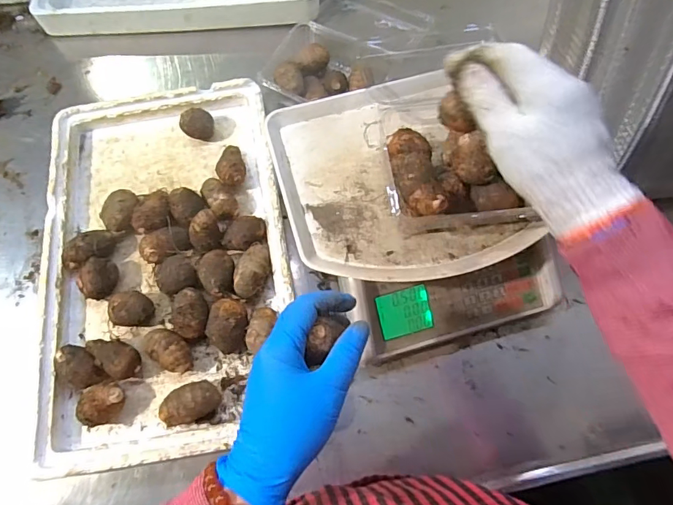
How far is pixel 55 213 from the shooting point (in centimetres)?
54.6

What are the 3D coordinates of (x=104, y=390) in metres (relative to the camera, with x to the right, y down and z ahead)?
(-0.249, 0.145, 0.470)

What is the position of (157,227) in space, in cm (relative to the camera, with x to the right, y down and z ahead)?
(-22.4, -3.2, 53.8)

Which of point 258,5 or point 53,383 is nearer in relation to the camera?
point 53,383

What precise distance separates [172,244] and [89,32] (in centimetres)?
48.0

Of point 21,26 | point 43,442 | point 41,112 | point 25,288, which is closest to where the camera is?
point 43,442

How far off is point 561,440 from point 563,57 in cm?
47.4

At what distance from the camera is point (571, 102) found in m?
0.293

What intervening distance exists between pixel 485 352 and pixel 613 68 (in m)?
0.344

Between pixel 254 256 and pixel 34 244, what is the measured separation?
32.6cm

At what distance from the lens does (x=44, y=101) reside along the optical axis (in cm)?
66.1

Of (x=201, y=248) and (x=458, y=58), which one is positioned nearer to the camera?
(x=458, y=58)

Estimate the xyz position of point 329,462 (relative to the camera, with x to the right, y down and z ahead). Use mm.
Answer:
(-11, 225, 511)

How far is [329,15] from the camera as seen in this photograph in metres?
0.733

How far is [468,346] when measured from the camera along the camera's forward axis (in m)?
0.554

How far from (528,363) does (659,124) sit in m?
0.288

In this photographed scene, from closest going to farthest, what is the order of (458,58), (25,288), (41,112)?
(458,58) < (25,288) < (41,112)

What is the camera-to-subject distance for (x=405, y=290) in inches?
19.87

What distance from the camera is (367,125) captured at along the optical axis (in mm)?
511

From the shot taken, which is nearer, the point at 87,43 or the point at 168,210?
the point at 168,210

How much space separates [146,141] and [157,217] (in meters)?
0.152

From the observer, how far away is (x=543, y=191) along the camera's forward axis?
0.311 m

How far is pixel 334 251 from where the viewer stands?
458 millimetres
